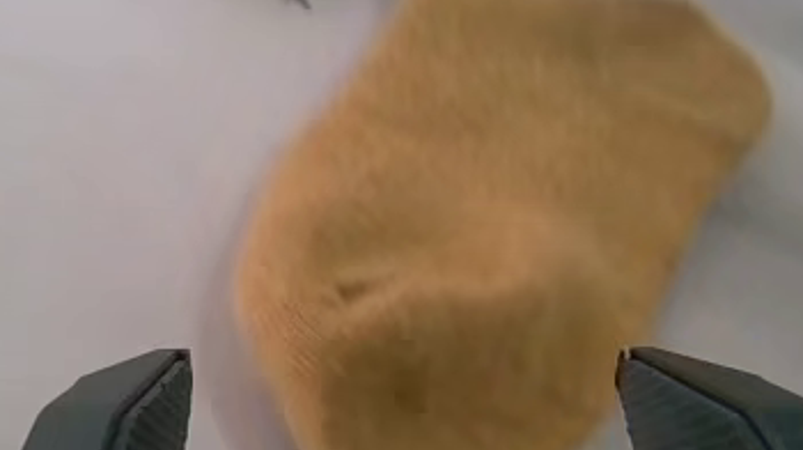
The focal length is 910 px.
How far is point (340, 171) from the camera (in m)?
0.171
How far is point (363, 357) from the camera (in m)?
0.137
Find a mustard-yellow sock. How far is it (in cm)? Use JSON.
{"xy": [476, 228], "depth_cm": 17.1}
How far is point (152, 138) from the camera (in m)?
0.167
